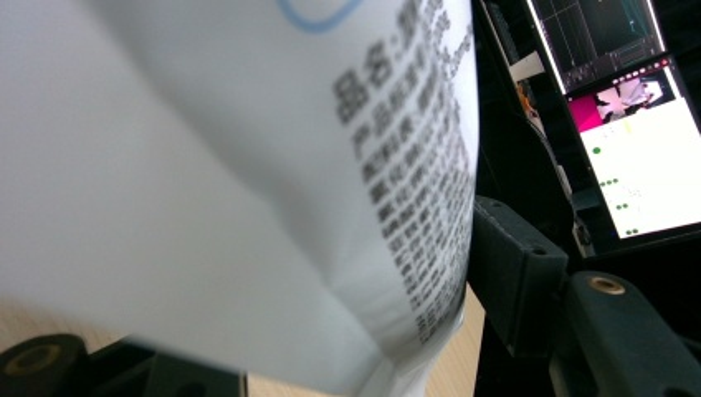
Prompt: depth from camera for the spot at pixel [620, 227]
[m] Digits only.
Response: 1.6

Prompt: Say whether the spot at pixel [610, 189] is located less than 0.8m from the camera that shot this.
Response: No

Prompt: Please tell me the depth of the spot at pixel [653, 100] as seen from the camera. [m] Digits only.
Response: 1.4

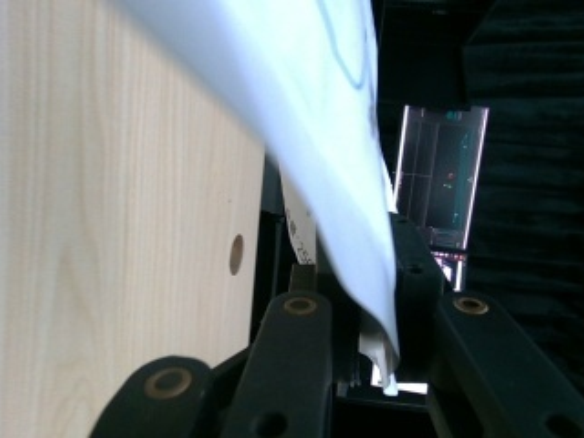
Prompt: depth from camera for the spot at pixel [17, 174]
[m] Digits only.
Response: 0.2

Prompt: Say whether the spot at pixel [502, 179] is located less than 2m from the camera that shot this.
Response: Yes

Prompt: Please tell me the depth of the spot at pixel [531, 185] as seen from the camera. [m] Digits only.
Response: 1.7

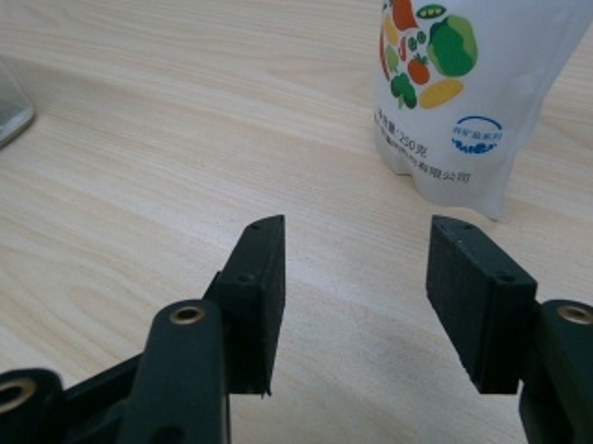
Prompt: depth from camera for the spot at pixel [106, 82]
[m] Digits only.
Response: 0.3

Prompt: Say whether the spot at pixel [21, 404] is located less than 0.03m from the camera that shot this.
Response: No

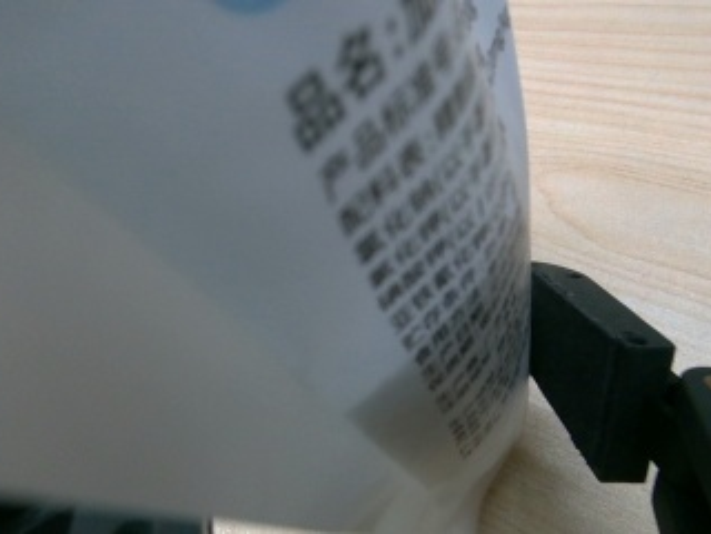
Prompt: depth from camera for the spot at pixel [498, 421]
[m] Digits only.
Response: 0.1

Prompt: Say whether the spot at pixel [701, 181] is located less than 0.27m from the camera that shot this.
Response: Yes

